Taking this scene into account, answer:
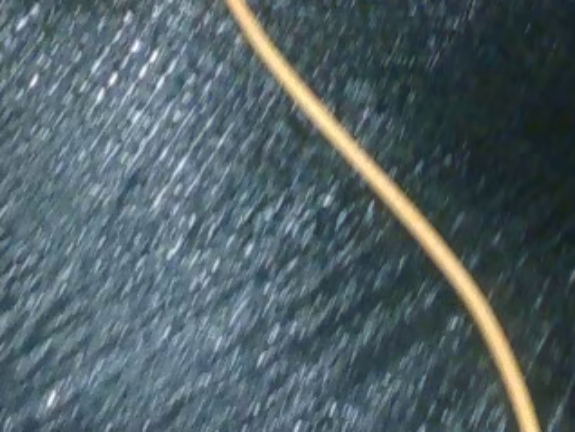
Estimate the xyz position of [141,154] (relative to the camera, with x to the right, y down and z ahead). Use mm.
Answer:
(-62, -26, 467)

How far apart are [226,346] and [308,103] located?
0.367 ft

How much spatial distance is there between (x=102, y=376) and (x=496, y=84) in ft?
0.71

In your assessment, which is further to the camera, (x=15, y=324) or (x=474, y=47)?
(x=474, y=47)

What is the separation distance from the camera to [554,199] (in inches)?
19.03

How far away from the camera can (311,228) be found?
467 mm

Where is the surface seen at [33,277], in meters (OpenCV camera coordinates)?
(-0.103, 0.025, 0.449)

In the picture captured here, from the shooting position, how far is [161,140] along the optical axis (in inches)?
18.49

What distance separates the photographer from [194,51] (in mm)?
482

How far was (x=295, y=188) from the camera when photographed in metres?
0.47

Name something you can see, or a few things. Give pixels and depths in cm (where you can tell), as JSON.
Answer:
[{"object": "mat", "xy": [58, 261], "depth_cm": 45.2}, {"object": "cable", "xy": [418, 232]}]

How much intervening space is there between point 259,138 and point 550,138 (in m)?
0.13

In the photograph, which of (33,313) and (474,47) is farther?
(474,47)

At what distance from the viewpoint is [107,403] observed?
0.44 m

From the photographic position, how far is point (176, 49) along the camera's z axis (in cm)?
48.1

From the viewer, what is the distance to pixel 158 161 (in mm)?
467

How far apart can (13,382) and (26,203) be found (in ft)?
0.24

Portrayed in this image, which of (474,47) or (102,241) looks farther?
(474,47)
